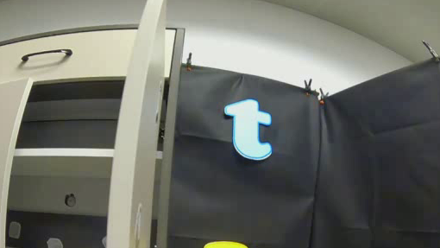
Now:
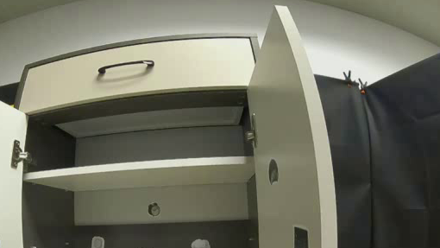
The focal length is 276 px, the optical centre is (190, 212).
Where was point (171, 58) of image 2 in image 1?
[94, 47]
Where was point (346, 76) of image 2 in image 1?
[306, 84]
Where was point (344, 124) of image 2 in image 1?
[294, 134]
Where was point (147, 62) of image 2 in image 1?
[66, 51]
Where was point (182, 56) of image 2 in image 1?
[102, 46]
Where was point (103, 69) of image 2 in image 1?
[26, 57]
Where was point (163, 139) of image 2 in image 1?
[89, 130]
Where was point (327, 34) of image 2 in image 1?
[298, 42]
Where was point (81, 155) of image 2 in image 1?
hidden
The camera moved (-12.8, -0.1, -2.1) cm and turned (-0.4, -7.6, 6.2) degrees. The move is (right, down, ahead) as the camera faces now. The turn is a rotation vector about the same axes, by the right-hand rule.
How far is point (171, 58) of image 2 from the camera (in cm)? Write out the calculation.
In image 1: (94, 47)
Lens distortion: too large to triangulate
Estimated depth ≈ 44.4 cm
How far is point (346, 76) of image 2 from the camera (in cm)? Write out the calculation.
In image 1: (306, 84)
Lens distortion: too large to triangulate
Estimated depth ≈ 93.3 cm
